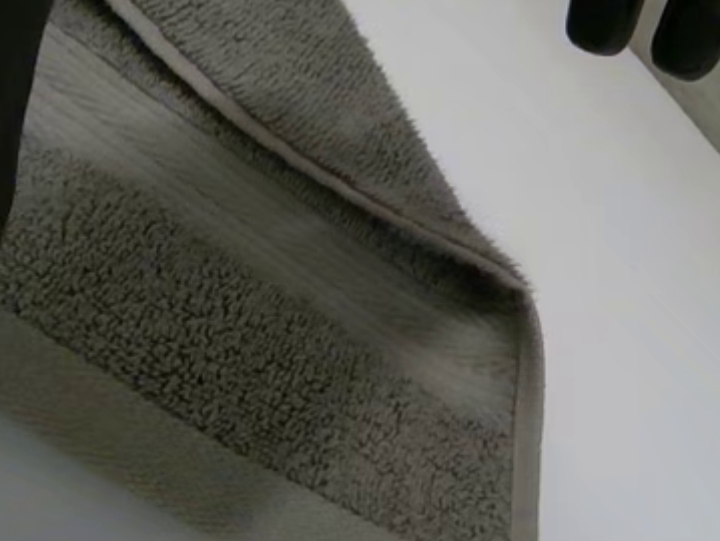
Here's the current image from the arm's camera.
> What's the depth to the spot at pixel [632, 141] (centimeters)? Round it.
That's 53 cm.
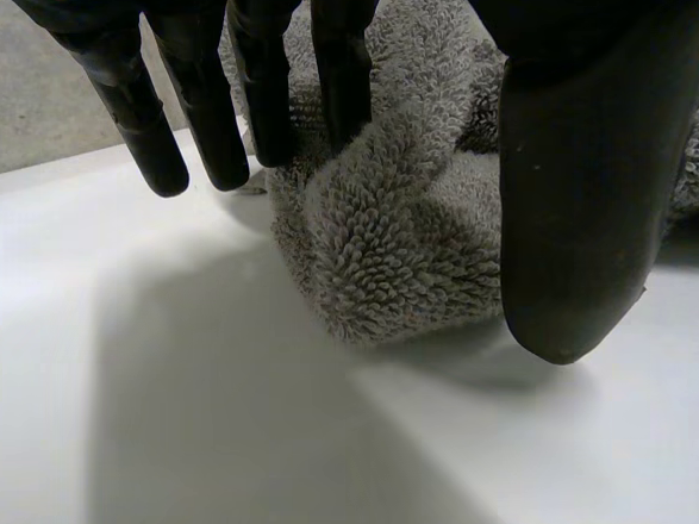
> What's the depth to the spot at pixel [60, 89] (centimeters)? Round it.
That's 50 cm.
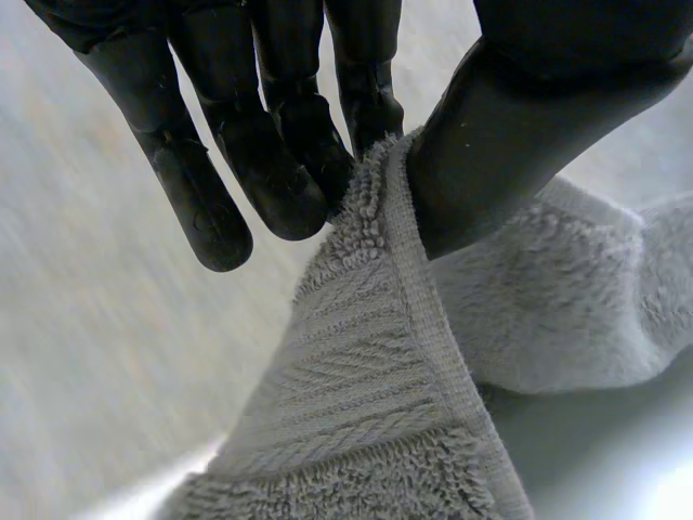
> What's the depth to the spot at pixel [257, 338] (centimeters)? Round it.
That's 56 cm.
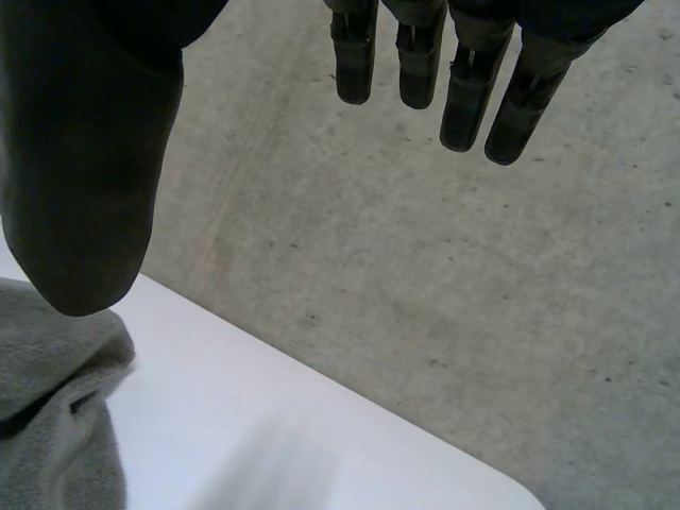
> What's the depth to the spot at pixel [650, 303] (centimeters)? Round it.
That's 59 cm.
